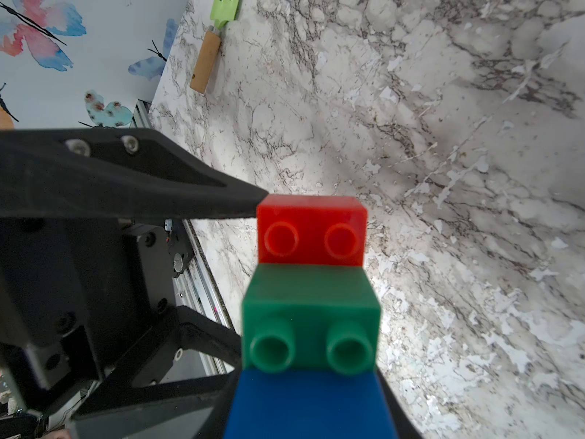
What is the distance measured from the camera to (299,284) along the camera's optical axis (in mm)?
68

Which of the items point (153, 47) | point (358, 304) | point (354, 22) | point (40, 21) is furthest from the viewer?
point (153, 47)

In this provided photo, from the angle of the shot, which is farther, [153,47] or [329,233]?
[153,47]

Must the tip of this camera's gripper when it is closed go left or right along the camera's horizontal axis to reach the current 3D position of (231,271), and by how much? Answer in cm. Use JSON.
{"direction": "left", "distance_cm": 9.0}

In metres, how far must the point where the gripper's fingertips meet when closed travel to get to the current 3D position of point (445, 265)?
0.144

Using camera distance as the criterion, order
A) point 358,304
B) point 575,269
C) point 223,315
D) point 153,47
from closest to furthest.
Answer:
point 358,304, point 575,269, point 223,315, point 153,47

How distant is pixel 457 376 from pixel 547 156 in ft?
0.498

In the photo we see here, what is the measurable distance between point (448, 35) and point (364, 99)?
73mm

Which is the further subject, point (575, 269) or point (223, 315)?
point (223, 315)

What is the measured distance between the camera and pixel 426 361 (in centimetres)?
19.1

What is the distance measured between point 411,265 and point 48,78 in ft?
2.275

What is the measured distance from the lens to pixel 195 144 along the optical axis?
1.383ft

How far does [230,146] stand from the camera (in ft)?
1.172

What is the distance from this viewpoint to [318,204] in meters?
0.078

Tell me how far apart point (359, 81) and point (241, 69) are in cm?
19.1

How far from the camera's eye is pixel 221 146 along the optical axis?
372 millimetres

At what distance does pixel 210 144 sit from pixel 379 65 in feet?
0.893

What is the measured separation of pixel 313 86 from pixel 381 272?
0.630 feet

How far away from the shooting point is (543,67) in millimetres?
150

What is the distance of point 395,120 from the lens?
20.8 centimetres

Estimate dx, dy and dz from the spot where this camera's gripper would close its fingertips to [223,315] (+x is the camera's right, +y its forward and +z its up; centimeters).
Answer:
(-10.2, 26.4, -7.9)

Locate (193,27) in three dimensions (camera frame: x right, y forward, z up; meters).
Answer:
(-0.173, 0.432, 0.313)

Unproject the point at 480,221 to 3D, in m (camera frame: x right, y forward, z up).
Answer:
(0.133, 0.170, -0.002)

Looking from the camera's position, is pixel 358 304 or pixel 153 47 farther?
pixel 153 47

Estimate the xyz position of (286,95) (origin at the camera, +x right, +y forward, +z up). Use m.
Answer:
(-0.007, 0.289, 0.136)

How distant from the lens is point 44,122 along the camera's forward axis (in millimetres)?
523

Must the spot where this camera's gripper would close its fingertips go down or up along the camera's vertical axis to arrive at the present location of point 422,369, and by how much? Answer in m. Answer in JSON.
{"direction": "down", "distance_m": 0.060}
